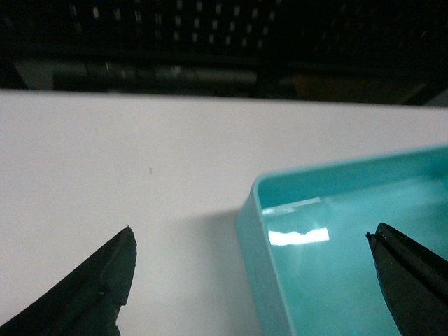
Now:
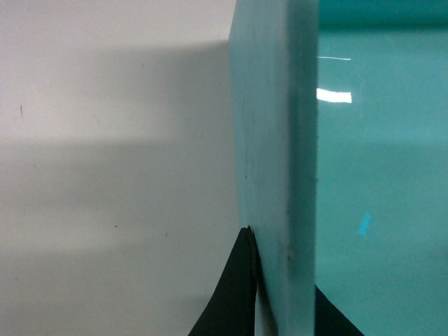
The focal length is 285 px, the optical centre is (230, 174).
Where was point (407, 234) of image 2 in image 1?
[329, 278]
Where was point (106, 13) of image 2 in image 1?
[168, 189]
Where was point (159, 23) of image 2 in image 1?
[193, 190]
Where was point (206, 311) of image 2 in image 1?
on the gripper
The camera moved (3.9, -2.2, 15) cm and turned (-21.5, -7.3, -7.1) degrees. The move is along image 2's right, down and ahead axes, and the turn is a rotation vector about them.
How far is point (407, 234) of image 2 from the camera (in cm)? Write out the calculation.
In image 1: (329, 278)
Lens distortion: small
Corrected for the turn = (329, 278) rotated by (21.5, 7.3, 7.1) degrees = (356, 182)
Shift in y = 182 − 234 = -52 px
Pixels from centre = 182 − 174 = 8 px
Depth = (focal length × move down − pixels from centre × move ahead) / shift = (285 × (-2.2) − 8 × 15) / (-52) = (-627 − 120) / (-52) = -747 / (-52) = 14.4 cm
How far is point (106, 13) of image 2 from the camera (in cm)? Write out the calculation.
In image 1: (168, 189)
Lens distortion: small
Corrected for the turn = (168, 189) rotated by (21.5, 7.3, 7.1) degrees = (209, 74)
Shift in x = 209 − 106 = 103 px
Pixels from centre = 209 − 230 = -21 px
Depth = (focal length × move right − pixels from centre × move ahead) / shift = (285 × 3.9 − (-21) × 15) / 103 = (1111.5 − (-315)) / 103 = 1426.5 / 103 = 13.8 cm
